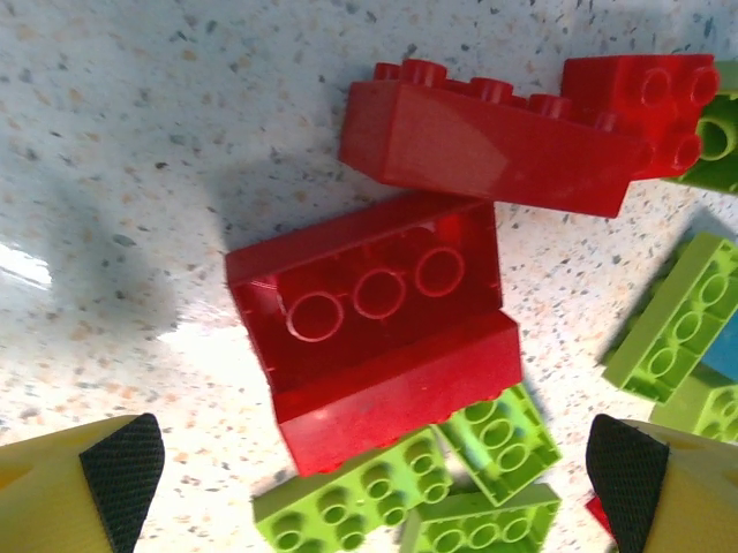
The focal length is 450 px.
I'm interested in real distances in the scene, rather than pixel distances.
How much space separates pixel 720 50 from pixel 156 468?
19.4cm

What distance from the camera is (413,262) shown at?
0.107 metres

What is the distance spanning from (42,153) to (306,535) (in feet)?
0.439

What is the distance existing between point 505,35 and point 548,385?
4.86 inches

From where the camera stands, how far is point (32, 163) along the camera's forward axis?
9.4 cm

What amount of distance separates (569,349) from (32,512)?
0.531ft

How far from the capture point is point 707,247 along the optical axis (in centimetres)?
15.5

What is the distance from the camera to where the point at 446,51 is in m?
0.112

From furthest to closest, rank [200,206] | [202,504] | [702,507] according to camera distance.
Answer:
[202,504], [200,206], [702,507]

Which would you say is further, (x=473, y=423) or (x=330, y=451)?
(x=473, y=423)

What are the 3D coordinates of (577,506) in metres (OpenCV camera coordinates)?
(0.099, 0.110, 0.211)

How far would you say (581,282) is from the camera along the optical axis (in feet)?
0.516

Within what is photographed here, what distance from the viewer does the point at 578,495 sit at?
0.208 meters

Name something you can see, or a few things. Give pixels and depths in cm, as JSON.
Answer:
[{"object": "green bricks", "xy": [489, 432], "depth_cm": 16.0}, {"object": "table", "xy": [138, 173], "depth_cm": 10.1}, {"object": "long red brick", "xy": [484, 144], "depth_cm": 9.1}]

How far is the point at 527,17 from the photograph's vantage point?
11.6 centimetres

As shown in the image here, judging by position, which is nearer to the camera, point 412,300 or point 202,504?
point 412,300

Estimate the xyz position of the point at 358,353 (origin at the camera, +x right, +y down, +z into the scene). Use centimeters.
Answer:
(-0.3, 1.9, 11.2)

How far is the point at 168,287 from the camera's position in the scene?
11.2 centimetres
